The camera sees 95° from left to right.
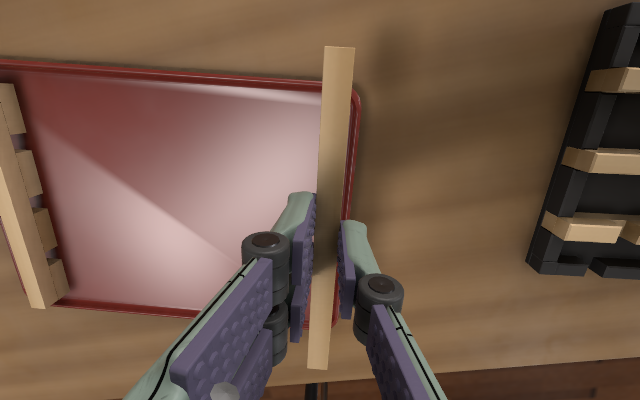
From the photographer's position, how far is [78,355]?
0.291 m

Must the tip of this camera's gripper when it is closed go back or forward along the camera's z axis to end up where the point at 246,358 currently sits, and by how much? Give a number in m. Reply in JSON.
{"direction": "back", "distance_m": 0.048}

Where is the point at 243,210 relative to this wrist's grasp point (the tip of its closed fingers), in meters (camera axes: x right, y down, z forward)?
(-0.061, -0.016, 0.092)

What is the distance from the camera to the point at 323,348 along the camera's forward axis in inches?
6.55

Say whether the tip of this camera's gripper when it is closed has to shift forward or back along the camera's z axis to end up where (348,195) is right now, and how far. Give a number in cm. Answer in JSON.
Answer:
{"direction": "forward", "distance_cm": 7.8}

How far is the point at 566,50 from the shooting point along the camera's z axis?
0.180 metres

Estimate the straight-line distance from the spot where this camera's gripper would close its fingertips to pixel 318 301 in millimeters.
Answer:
39

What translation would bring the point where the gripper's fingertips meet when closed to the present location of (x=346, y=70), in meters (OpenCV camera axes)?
(0.008, -0.075, -0.015)

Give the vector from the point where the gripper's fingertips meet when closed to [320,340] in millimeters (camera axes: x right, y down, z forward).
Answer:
(-2, 55, 34)

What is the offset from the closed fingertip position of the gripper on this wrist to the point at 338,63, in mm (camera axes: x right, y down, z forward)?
(5, -77, -16)

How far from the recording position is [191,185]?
21.8cm

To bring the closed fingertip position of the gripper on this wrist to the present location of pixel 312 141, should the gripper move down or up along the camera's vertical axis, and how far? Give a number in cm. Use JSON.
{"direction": "up", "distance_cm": 6.4}

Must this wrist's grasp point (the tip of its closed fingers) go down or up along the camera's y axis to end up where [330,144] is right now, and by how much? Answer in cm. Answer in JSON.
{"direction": "up", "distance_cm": 4.7}

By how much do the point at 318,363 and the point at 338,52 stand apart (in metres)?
0.163

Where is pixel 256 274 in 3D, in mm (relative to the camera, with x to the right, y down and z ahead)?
(-16, 19, 76)

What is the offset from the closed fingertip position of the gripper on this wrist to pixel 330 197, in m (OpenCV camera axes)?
(0.003, -0.025, 0.004)

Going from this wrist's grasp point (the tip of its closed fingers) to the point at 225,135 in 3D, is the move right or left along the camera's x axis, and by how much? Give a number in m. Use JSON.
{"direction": "left", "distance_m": 0.068}

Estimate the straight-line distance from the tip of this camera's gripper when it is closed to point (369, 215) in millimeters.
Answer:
100
